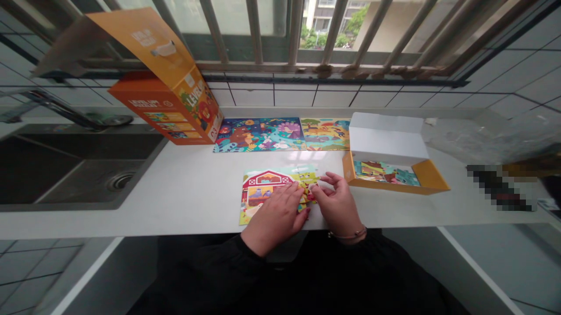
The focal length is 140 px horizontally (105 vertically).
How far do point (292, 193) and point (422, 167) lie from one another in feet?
1.296

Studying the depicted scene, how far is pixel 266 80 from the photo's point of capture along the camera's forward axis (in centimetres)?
45.5

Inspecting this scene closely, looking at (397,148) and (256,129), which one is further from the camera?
(256,129)

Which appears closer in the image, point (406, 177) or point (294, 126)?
point (406, 177)

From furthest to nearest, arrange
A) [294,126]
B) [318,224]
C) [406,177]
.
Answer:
1. [294,126]
2. [406,177]
3. [318,224]

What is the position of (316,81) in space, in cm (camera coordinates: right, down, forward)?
(10.5, -34.0, 46.5)

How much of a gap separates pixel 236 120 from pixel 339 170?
0.465 meters

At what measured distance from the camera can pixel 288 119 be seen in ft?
1.923

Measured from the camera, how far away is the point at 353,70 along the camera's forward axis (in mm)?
440

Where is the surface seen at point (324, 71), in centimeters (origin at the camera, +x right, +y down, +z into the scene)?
(12.4, -36.1, 43.9)

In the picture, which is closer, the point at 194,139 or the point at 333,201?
the point at 333,201

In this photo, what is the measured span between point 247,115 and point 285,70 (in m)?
0.254

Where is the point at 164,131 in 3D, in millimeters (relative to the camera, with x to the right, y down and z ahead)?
(-346, -102, 404)

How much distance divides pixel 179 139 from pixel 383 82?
0.722 meters

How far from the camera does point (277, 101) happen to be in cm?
52.9

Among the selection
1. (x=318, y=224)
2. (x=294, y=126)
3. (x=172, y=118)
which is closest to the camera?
(x=318, y=224)

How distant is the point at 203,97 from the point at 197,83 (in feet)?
0.145

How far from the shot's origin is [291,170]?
415 millimetres

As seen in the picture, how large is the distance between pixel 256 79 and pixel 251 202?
1.620 feet

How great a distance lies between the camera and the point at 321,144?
0.493m

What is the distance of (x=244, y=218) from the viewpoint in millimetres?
322

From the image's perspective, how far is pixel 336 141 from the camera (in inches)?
20.00

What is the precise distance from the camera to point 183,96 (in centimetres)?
32.1
